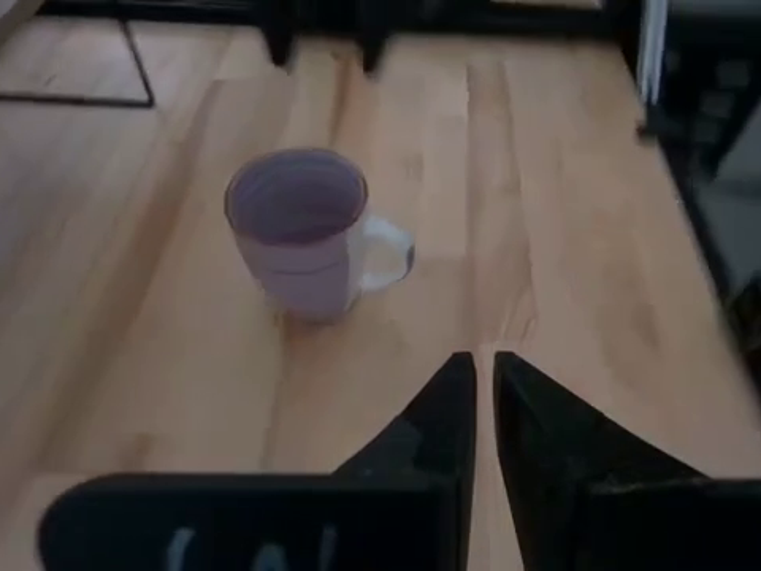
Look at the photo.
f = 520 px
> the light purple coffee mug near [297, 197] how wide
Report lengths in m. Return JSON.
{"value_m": 0.087}
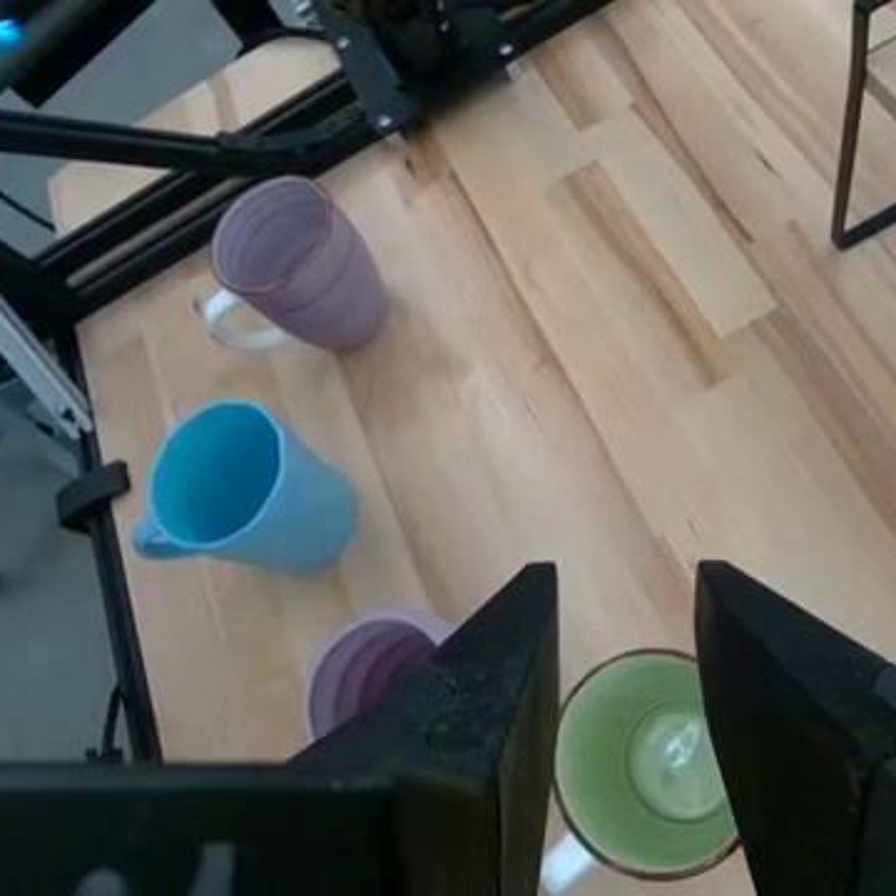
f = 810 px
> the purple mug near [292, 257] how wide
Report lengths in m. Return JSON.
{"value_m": 0.097}
